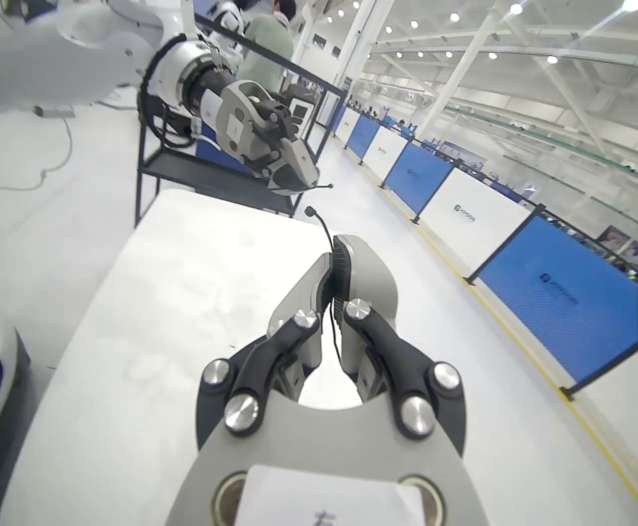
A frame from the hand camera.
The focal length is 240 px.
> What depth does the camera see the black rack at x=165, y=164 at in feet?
Estimated at 3.9 feet.
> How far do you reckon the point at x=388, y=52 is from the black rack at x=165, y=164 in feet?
roughly 23.7 feet
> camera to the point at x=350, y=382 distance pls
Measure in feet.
Maybe 1.4 feet.
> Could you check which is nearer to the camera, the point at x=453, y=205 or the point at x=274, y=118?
The nearer one is the point at x=274, y=118.
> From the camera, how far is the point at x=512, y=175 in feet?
Maybe 16.3 feet.
